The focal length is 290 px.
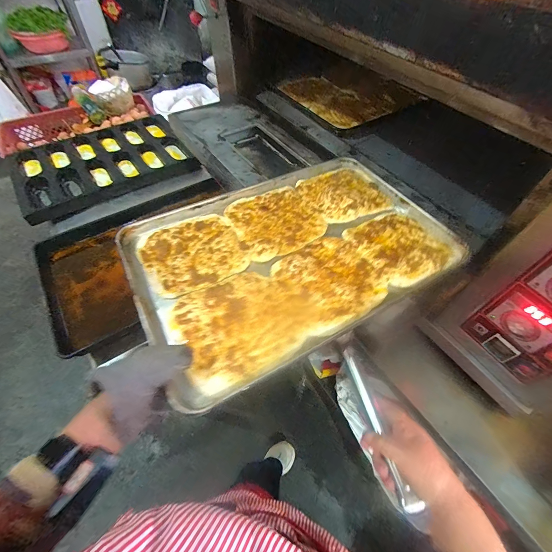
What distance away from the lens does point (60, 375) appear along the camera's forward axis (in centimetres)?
135.0

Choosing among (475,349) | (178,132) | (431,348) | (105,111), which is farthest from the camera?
(105,111)

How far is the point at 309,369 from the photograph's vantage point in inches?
49.58

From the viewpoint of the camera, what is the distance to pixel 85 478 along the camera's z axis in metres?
0.31

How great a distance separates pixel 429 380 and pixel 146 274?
68.4 cm

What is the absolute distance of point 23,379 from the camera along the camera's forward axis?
1323mm

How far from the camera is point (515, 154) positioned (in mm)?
631

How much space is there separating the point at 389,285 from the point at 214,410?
1.00 metres

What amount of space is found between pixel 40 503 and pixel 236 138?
892mm

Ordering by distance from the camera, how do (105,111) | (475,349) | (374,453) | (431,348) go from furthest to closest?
(105,111)
(431,348)
(475,349)
(374,453)

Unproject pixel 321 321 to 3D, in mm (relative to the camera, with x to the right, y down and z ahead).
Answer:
(76, 75, 477)

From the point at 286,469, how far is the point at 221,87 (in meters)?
1.43

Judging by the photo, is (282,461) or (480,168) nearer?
(480,168)

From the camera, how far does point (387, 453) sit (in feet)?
1.18

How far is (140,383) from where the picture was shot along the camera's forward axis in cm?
36.7

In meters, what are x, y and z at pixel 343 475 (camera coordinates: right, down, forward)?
(0.258, 0.765, 1.101)

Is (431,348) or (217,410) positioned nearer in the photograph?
(431,348)

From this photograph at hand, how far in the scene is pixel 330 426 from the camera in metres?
1.18

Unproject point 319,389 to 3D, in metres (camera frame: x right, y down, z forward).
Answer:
(0.186, 0.483, 1.220)

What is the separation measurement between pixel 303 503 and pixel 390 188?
3.776 ft

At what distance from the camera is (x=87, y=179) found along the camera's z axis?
1.04 m

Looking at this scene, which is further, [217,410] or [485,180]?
[217,410]

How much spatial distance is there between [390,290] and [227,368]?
0.32 meters
